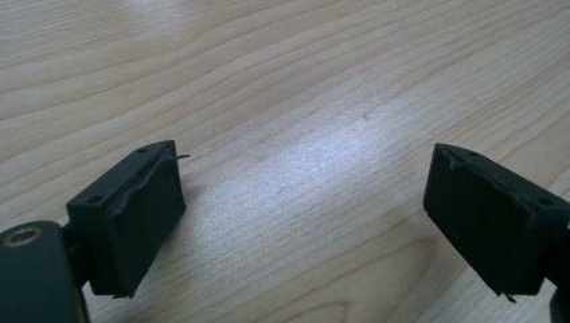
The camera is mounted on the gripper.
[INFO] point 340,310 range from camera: 9.0 cm
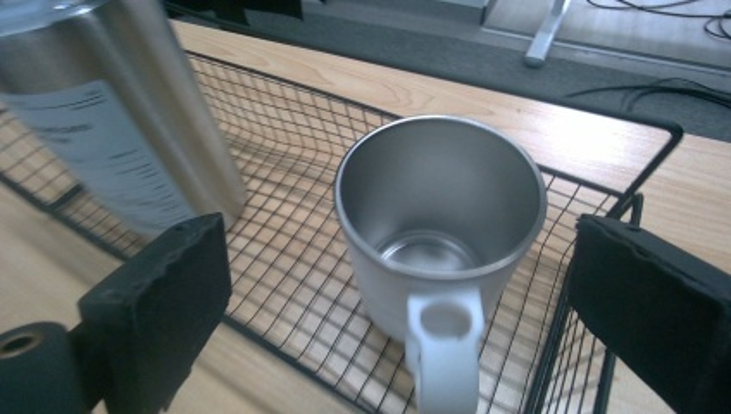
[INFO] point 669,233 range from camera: 24.7 cm
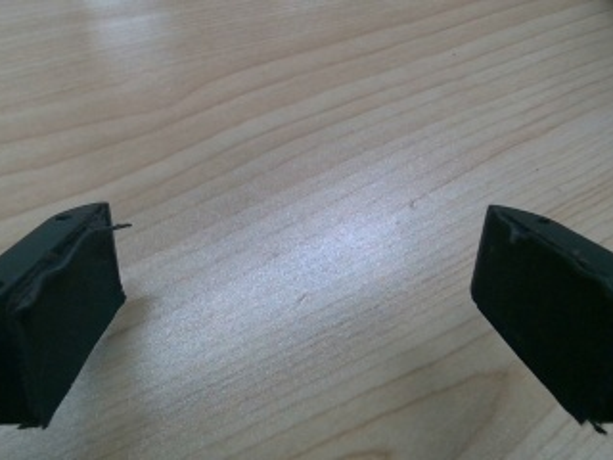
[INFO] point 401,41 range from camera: 17.9 cm
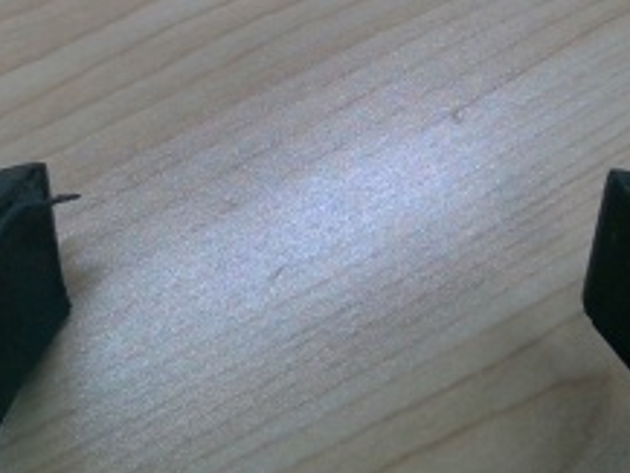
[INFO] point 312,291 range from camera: 10.6 cm
